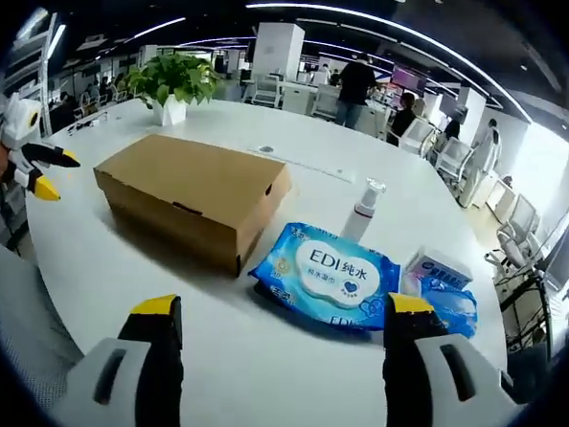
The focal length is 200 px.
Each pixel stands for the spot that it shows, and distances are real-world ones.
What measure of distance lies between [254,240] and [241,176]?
0.278 ft

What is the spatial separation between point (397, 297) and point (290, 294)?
12.7cm

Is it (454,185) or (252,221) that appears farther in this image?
(454,185)

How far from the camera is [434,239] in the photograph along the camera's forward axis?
36.1 cm

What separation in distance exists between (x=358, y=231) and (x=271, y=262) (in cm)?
12.7

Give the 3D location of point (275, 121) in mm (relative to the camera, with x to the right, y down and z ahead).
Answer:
(-39, -405, 820)

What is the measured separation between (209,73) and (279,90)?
8.655ft

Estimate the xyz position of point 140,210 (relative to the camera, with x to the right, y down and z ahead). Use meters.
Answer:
(-0.203, -0.004, 0.233)

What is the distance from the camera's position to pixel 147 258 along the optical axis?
230 millimetres

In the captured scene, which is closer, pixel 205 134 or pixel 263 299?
pixel 263 299

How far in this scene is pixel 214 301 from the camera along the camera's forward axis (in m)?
0.209

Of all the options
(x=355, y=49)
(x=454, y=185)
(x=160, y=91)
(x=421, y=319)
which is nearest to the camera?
(x=421, y=319)

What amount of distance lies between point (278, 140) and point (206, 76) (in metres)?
0.406

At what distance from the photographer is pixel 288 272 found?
21.8 cm

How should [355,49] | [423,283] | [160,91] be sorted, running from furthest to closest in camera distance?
[355,49] → [160,91] → [423,283]

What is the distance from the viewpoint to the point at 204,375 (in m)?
0.140

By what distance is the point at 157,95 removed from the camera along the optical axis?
18.60 inches

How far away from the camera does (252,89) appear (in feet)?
9.855

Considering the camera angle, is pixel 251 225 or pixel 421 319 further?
pixel 251 225

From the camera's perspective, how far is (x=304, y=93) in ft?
8.802

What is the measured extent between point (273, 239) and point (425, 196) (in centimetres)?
51.7

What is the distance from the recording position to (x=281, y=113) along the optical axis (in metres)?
0.959

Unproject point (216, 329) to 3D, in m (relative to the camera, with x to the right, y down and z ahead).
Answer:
(-0.072, 0.126, 0.184)
